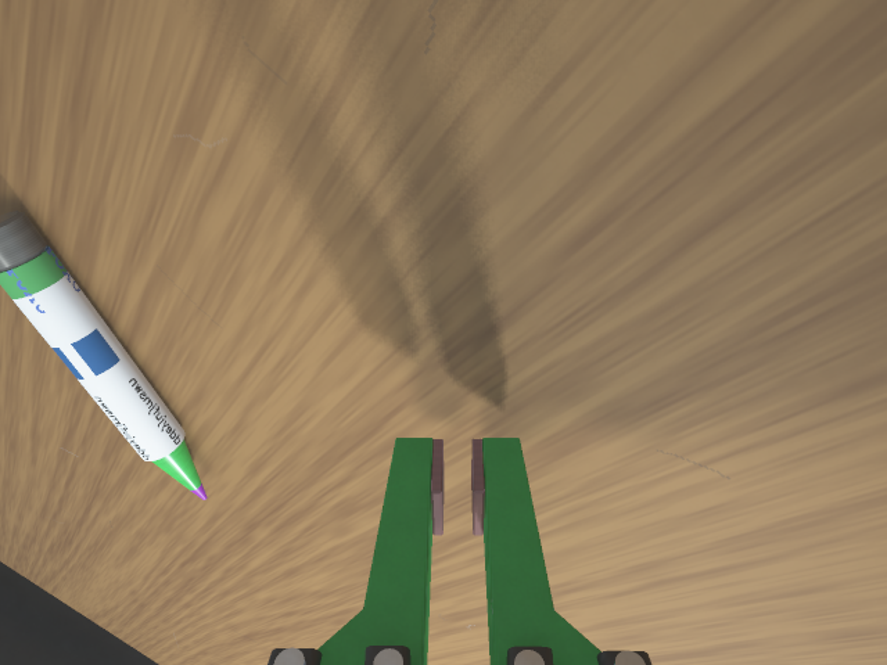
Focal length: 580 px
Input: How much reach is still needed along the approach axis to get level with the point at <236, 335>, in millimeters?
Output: 34 millimeters
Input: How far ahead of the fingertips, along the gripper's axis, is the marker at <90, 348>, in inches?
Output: 1.6 inches
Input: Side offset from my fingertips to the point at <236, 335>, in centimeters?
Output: Left 6.1 centimeters
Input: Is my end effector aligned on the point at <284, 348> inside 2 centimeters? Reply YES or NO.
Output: NO
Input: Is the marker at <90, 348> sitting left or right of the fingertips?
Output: Left
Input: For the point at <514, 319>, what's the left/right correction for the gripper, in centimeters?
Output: Right 1.1 centimeters
